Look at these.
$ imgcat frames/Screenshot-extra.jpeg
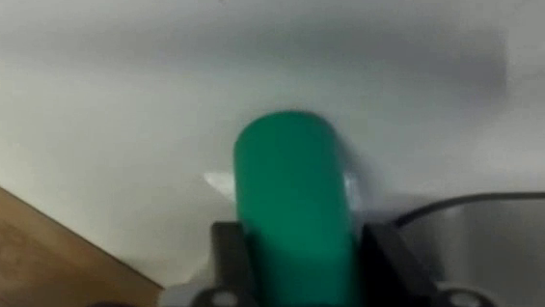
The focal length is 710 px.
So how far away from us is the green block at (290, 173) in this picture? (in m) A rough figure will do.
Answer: 0.18
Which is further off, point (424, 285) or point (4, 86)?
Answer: point (4, 86)
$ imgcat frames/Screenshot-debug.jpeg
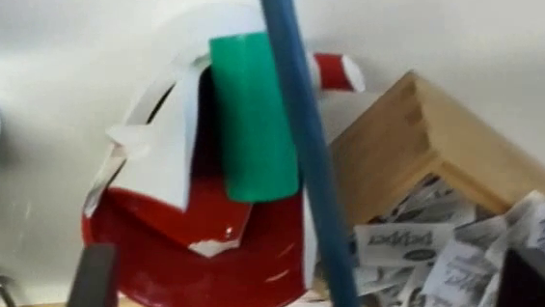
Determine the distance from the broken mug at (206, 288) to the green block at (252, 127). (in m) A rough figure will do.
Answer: 0.07
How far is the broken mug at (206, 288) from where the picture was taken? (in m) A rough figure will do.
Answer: 0.27
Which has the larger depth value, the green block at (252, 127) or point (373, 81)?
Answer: point (373, 81)
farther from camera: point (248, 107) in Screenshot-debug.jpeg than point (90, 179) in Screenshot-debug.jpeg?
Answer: No.
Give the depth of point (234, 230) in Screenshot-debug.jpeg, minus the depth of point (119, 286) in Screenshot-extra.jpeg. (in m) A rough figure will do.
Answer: 0.05
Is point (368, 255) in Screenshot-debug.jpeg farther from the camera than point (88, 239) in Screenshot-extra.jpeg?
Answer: Yes.
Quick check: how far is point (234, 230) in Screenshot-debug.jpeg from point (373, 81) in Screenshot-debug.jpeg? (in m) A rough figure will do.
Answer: 0.10
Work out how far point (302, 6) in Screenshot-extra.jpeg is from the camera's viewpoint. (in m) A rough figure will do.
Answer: 0.17
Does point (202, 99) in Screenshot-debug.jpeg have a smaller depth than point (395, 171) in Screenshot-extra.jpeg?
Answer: No.
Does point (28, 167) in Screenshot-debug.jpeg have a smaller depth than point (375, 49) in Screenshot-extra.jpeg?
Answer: No.
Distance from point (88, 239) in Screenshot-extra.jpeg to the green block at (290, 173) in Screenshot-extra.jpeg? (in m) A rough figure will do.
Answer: 0.09
